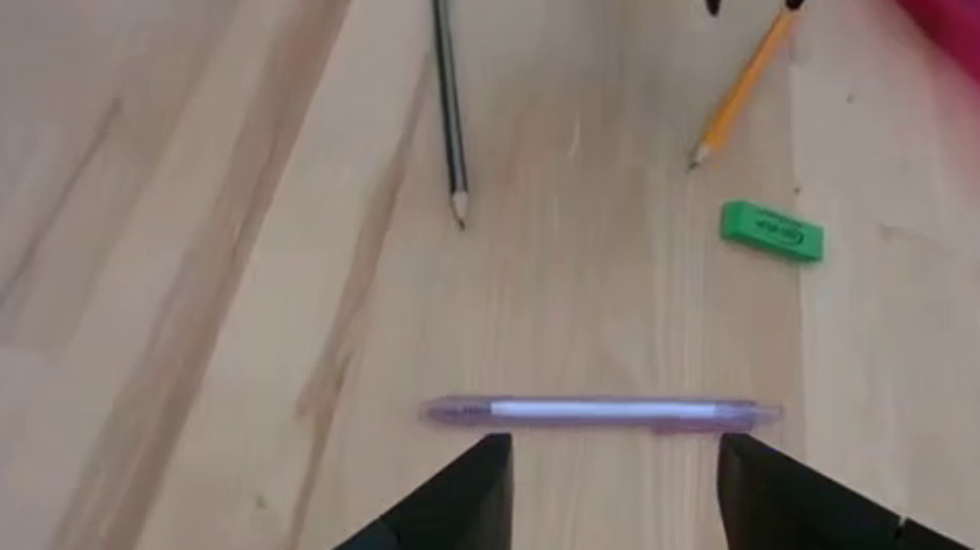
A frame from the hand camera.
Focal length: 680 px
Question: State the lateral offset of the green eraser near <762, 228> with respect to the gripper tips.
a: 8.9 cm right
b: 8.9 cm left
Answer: a

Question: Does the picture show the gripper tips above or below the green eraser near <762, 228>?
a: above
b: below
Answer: b

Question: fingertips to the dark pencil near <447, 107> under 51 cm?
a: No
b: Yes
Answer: b

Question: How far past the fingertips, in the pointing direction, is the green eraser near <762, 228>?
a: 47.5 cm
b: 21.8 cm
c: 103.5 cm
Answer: b

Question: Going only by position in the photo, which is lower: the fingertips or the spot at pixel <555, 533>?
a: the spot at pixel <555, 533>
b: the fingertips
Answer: a

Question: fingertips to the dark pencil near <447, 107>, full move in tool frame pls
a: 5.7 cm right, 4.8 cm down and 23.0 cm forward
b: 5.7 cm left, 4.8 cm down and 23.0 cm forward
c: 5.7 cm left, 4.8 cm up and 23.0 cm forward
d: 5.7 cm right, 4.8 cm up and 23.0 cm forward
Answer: c

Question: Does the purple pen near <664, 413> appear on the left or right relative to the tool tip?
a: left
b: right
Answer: b

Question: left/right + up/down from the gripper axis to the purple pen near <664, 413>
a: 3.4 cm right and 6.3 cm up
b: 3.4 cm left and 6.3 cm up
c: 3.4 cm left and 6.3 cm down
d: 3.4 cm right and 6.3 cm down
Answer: d

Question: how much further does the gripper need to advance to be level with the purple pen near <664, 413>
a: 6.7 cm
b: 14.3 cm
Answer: b

